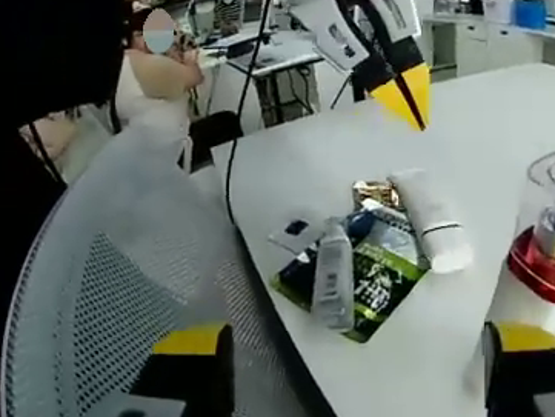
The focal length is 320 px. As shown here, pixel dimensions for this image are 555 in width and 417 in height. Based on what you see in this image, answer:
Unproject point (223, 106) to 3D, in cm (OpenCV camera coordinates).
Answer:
(-35.4, -61.4, 193.1)

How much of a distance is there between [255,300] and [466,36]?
123.39 inches

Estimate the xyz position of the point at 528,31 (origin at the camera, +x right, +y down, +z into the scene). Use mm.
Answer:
(1886, -1402, 1683)

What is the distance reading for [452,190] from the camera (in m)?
0.35

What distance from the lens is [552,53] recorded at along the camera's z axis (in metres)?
1.84

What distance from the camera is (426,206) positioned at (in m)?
0.29

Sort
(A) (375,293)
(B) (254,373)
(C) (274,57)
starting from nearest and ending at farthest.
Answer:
(B) (254,373) → (A) (375,293) → (C) (274,57)

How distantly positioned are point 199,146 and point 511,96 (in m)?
1.24

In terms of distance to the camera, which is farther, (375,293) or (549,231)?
(375,293)

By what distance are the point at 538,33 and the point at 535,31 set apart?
2.9 centimetres

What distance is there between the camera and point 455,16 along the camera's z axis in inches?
102.96

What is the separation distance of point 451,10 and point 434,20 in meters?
0.81

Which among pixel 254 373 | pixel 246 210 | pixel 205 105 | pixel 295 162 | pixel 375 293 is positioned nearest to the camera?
pixel 254 373

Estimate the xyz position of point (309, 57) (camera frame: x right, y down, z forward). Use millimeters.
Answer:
(56, -312, 621)

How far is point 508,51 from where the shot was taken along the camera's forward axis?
6.348 feet

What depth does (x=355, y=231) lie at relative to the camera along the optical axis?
0.33 meters

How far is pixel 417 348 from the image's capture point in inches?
8.21

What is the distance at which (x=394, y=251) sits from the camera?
291 mm

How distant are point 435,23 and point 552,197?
4018 millimetres

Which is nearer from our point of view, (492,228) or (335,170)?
(492,228)

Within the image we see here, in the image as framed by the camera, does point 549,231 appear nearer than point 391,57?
Yes

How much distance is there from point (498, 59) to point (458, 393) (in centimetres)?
292.1

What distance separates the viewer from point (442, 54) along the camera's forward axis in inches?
125.44
